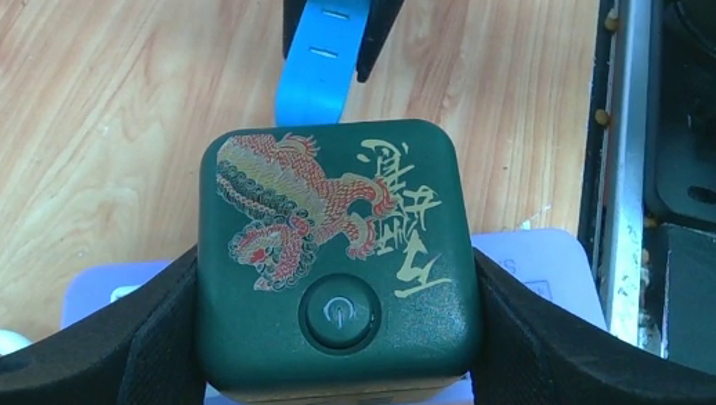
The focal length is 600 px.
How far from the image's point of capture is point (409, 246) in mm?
119

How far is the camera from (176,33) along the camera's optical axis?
255mm

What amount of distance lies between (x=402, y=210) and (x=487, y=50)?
0.157 m

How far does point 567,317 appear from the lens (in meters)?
0.100

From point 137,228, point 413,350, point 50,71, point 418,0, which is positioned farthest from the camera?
point 418,0

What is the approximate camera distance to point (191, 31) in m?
0.256

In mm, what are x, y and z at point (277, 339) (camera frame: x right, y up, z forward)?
(-15, -25, 112)

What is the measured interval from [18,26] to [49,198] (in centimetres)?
8.9

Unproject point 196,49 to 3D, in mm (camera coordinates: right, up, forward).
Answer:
(-69, 66, 252)

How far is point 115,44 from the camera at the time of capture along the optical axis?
9.92 inches

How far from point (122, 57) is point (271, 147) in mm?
155

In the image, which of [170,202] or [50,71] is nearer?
[170,202]

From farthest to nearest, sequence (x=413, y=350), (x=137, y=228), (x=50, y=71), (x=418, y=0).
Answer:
1. (x=418, y=0)
2. (x=50, y=71)
3. (x=137, y=228)
4. (x=413, y=350)

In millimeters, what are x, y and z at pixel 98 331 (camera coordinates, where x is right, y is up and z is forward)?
(-39, -19, 90)

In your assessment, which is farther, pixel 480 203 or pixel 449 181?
pixel 480 203

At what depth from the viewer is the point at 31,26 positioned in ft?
0.835

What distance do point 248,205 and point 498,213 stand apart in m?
0.126

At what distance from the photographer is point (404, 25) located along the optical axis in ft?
0.852

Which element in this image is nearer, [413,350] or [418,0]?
[413,350]

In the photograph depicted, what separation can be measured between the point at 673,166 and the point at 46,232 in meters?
0.235

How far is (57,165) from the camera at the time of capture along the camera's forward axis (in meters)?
0.227

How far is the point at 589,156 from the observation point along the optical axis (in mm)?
239
